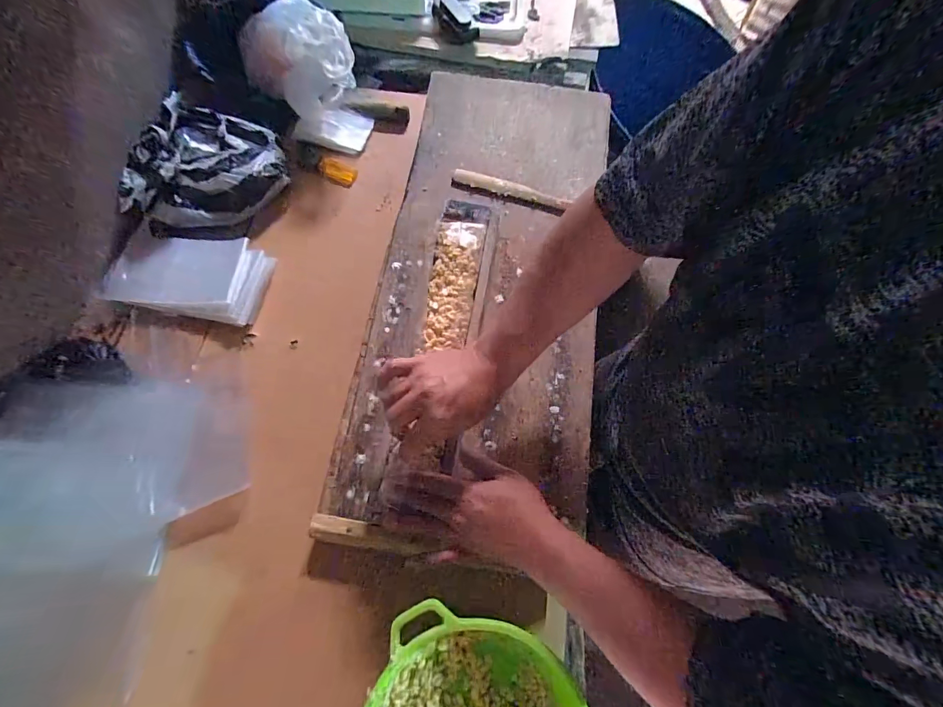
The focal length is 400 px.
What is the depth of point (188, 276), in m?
0.579
